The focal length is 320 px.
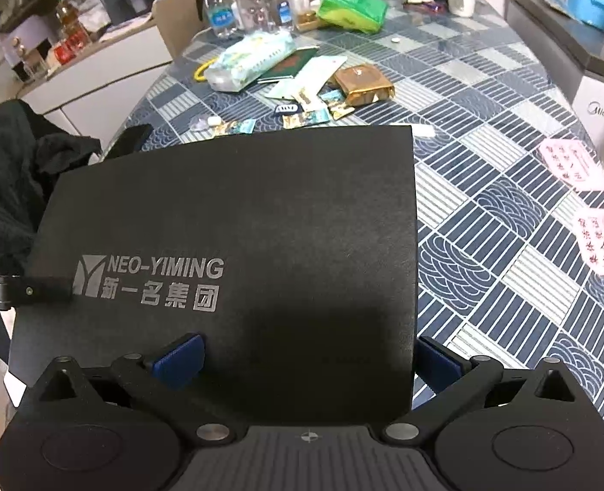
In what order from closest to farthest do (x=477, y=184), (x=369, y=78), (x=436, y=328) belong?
(x=436, y=328) < (x=477, y=184) < (x=369, y=78)

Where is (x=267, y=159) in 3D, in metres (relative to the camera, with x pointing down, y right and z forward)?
(-0.045, -0.018, 0.163)

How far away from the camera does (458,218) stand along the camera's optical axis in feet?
1.040

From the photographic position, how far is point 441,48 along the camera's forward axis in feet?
1.659

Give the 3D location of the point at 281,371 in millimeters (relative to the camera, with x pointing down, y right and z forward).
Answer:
(52, -9, 125)

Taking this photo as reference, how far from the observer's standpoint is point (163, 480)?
37 mm

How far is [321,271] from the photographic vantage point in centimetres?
13.6

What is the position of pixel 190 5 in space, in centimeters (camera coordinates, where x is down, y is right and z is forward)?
(-77.7, -36.2, 78.0)

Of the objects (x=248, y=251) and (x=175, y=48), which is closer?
(x=248, y=251)

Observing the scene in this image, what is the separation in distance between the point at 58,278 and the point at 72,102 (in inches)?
48.18

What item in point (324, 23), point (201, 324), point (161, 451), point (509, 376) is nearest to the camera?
point (161, 451)

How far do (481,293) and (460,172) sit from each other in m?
0.154

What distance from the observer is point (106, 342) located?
6.02 inches

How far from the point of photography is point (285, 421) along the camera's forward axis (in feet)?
0.386

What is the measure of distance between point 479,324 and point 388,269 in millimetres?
193

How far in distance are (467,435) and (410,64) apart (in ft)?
1.923

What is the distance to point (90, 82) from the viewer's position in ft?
2.843

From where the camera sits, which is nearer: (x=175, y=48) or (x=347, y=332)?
(x=347, y=332)

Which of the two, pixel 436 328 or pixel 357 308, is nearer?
pixel 357 308

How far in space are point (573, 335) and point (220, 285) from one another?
12.80 inches

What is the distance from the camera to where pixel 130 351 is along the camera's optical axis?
0.147 meters

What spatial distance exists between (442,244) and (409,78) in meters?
0.316

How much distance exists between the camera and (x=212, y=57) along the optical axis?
64.0cm
